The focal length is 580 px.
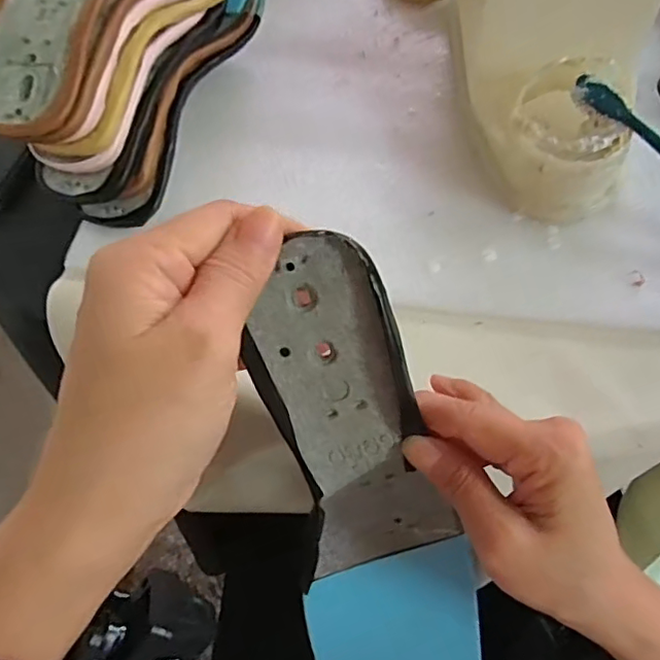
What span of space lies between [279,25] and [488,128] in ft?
0.555

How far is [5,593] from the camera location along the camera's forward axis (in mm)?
164

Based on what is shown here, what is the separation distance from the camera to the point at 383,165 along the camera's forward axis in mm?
369

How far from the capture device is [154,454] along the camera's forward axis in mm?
167

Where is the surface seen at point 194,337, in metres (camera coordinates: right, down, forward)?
(-0.037, 0.003, 0.168)

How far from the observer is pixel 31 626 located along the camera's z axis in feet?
0.549

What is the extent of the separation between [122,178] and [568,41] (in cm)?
26.0

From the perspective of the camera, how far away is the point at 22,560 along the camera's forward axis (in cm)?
16.4

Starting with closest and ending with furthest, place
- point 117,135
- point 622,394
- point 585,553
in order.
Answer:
point 585,553
point 622,394
point 117,135

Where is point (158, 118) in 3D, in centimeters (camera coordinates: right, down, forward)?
(-9.5, -11.9, 35.2)

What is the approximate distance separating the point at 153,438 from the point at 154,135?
237 mm

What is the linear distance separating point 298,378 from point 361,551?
118 mm

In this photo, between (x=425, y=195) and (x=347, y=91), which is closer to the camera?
(x=425, y=195)

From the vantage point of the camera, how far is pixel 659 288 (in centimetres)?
31.3

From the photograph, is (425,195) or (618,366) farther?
(425,195)

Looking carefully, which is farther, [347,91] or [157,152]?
[347,91]

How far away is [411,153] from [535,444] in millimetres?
227

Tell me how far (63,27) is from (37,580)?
0.871ft

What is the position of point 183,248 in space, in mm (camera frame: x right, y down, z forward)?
(-43, -24, 185)

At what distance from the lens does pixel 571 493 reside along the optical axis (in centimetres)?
20.0

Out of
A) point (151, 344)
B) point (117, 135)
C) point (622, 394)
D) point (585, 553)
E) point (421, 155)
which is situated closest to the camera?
point (151, 344)

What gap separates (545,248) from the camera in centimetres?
33.1

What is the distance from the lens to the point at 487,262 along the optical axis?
331 mm
